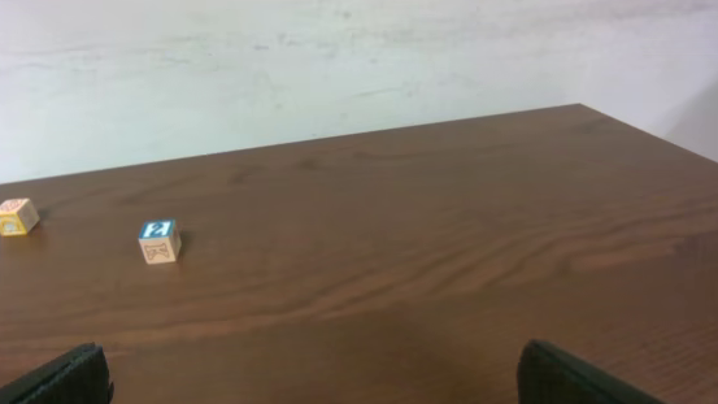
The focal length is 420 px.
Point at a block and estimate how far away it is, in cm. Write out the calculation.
Location: (14, 216)
Endpoints: (5, 200), (25, 234)
Span in the image = sqrt((25 - 5)^2 + (234 - 200)^2) = 39 px
Physical span: about 4.4 cm
Distance = focal length * physical span / span in the image = 420 * 4.4 / 39 = 47.4 cm
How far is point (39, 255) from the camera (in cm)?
43.1
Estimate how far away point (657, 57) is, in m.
0.630
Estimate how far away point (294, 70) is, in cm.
57.6
